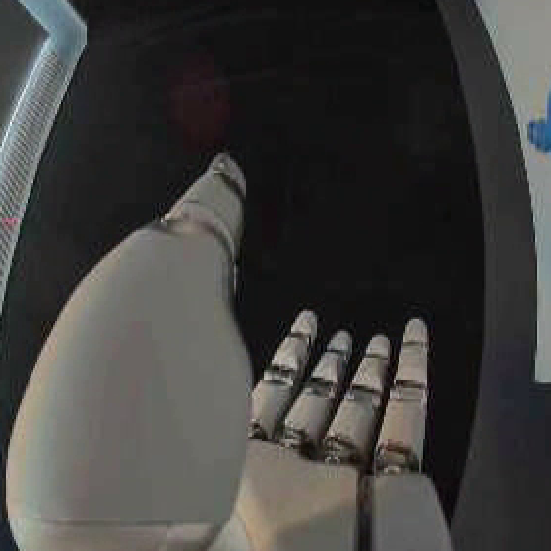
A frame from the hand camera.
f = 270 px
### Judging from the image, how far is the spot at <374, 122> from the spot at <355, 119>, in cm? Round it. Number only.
6

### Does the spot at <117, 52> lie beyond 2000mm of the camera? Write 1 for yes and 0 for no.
0

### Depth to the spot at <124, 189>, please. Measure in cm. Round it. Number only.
90

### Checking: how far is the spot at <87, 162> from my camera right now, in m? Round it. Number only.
0.99

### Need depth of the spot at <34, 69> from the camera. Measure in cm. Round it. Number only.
110

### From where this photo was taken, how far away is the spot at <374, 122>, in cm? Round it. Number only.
77

